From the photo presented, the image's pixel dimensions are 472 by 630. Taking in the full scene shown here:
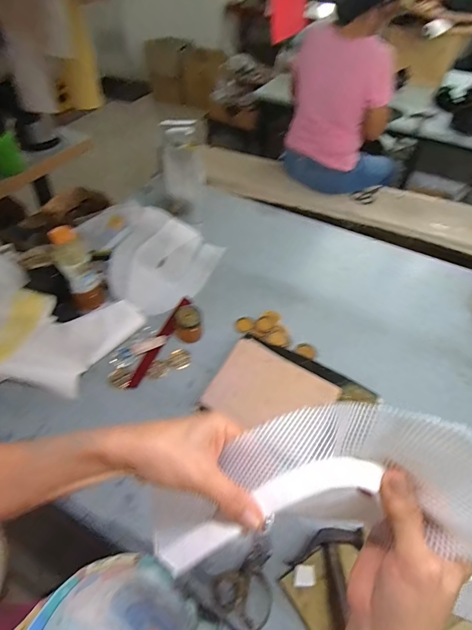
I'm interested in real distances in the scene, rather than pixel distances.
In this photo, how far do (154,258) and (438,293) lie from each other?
2.436ft

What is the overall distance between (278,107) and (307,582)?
1.99 meters

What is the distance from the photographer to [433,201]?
1463 mm

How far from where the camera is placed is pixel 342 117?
51.31 inches

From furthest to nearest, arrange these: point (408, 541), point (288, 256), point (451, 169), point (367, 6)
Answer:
point (451, 169) > point (367, 6) > point (288, 256) > point (408, 541)

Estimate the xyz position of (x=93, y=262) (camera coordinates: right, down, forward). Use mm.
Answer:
(-348, -127, 840)

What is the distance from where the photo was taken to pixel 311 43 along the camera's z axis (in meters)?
1.29

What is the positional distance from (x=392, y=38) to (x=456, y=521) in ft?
7.05

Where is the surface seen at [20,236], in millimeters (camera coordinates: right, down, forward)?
(-713, -258, 1139)

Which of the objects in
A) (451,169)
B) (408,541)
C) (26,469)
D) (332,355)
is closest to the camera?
(408,541)

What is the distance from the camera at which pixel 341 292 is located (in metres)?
0.90

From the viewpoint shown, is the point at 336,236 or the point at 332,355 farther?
the point at 336,236

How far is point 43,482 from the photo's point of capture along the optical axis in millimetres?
291

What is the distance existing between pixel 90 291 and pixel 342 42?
1.21m

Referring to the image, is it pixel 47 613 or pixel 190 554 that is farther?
pixel 190 554

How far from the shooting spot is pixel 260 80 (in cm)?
185.3

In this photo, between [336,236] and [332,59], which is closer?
[336,236]

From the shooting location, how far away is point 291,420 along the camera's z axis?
292 mm

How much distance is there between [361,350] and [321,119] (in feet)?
3.37

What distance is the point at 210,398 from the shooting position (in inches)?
25.87

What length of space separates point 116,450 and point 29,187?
1.69 m

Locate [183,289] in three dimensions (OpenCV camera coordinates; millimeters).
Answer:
(-129, -61, 844)

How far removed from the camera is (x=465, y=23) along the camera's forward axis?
1.57m
